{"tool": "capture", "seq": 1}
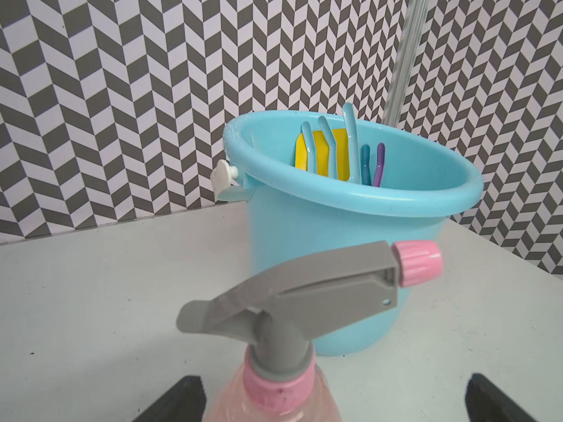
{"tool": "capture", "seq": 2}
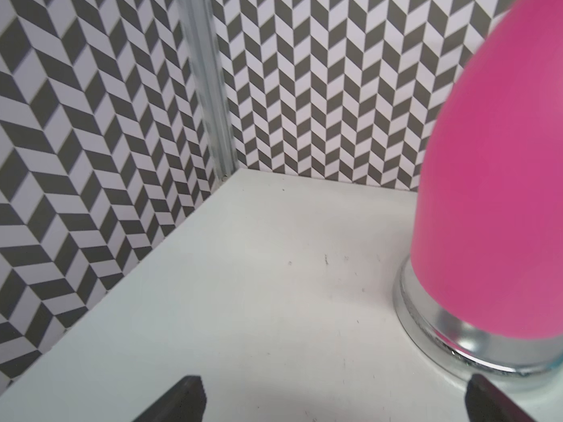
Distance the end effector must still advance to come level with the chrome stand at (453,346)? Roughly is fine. 0.09 meters
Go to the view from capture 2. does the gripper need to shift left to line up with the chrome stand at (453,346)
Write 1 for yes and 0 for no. 0
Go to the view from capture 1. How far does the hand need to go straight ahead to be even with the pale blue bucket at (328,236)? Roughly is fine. 0.10 meters
